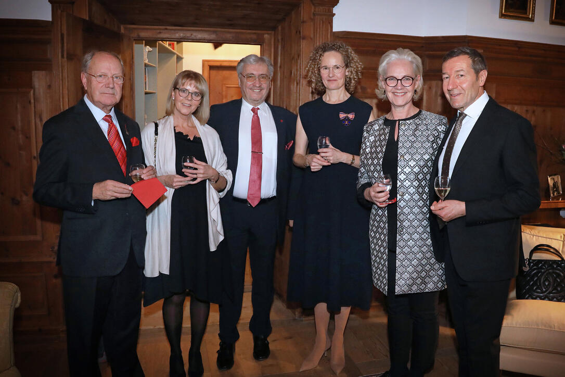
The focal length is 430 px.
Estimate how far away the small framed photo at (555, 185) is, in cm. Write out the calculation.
Edges: (553, 174), (556, 197)
True span ~ 21.3 cm
Span in the image = sqrt((556 - 553)**2 + (197 - 174)**2) = 23 px
Distance from the camera = focal length * true span / span in the image = 430 * 21.3 / 23 = 398.2 cm
